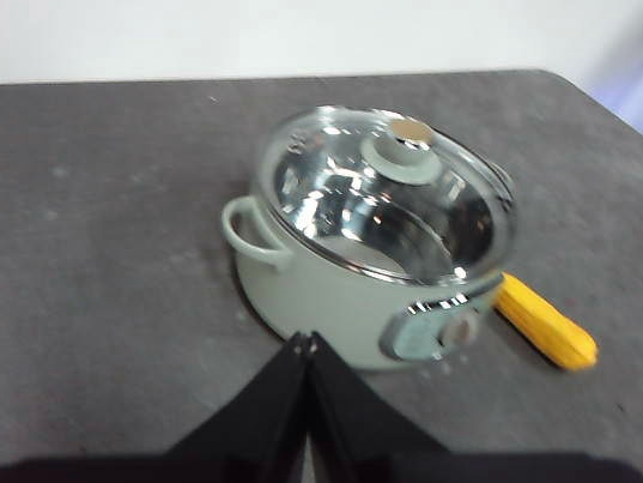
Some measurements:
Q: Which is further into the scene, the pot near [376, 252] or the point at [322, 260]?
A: the pot near [376, 252]
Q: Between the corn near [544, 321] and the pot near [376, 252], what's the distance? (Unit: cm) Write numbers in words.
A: eighteen centimetres
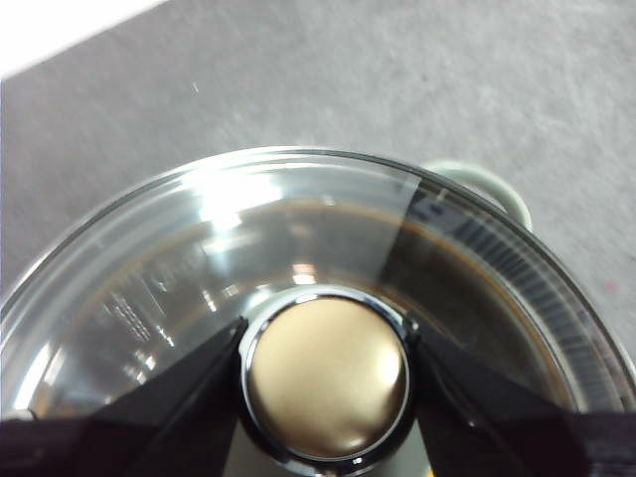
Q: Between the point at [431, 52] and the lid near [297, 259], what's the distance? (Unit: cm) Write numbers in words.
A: thirty-six centimetres
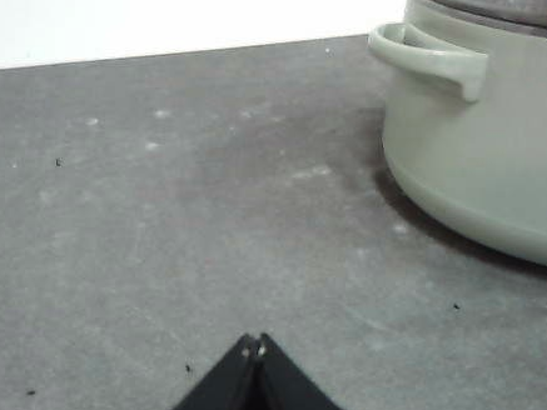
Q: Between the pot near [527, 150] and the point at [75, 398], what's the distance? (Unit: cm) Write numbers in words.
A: twenty-five centimetres
